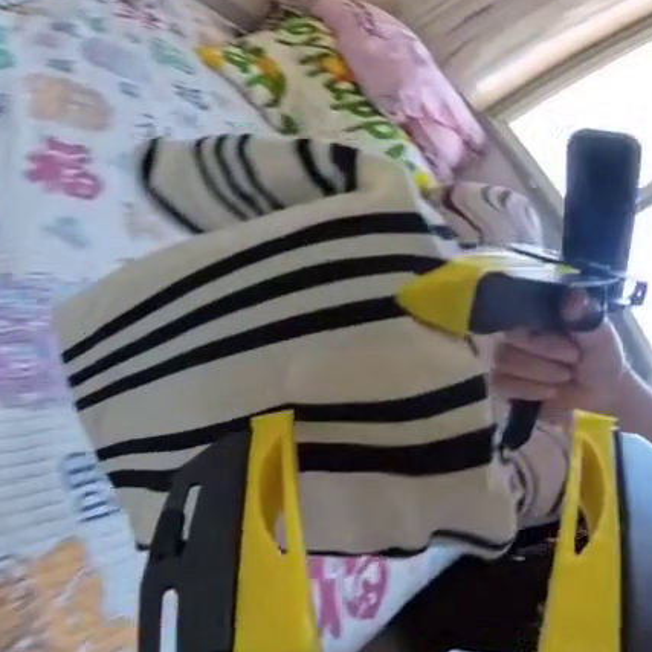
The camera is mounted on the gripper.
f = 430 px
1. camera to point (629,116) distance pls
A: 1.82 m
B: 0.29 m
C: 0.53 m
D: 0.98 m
A
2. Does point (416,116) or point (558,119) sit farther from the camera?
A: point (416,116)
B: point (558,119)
B
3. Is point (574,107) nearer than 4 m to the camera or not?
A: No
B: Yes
B
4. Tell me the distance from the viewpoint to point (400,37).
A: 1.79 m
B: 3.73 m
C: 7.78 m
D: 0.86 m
A
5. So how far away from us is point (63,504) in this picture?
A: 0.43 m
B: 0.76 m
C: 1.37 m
A
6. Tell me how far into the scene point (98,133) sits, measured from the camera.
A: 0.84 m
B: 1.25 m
A
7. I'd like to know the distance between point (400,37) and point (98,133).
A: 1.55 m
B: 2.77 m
A
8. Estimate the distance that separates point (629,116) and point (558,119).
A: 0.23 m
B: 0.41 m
B
